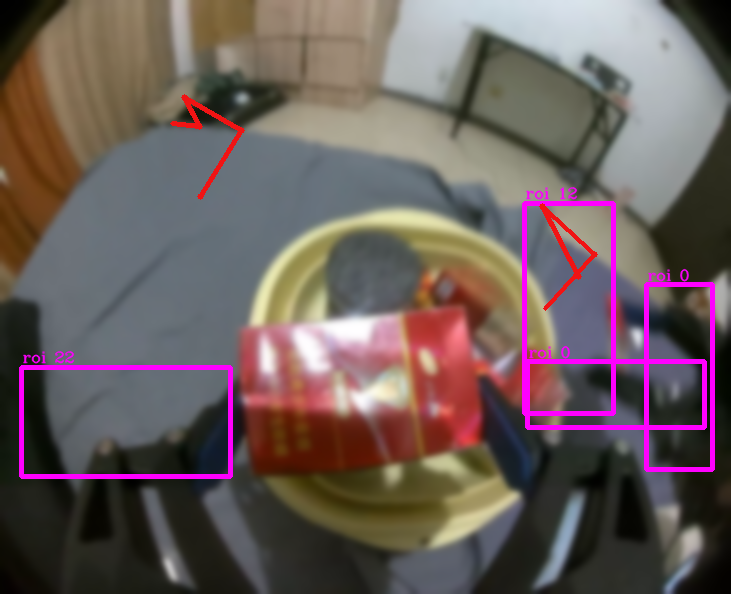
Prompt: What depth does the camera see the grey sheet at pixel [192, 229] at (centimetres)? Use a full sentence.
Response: Along the camera's viewing axis, the grey sheet at pixel [192, 229] is 26.6 centimetres out.

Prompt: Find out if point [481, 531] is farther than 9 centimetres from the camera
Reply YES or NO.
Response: YES.

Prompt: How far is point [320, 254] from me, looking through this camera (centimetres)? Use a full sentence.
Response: Seen from the camera, point [320, 254] lies at a depth of 23.9 centimetres.

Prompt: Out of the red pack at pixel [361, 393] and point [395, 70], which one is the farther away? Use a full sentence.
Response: Looking at the red pack at pixel [361, 393] and point [395, 70], the one further back is point [395, 70].

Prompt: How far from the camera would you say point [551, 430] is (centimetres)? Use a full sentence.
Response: In camera coordinates, point [551, 430] has a depth of 6.8 centimetres.

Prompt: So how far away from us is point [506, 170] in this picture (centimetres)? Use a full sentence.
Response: The photo places point [506, 170] at a depth of 124.0 centimetres.

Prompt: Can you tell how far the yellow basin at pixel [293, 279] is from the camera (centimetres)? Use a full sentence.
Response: The range from the camera to the yellow basin at pixel [293, 279] is 22.5 centimetres.

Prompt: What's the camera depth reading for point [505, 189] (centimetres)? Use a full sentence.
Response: Measured from the camera, point [505, 189] is 114.6 centimetres away.

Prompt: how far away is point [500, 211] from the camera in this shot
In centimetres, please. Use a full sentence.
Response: The distance between the lens and point [500, 211] is 30.2 centimetres.

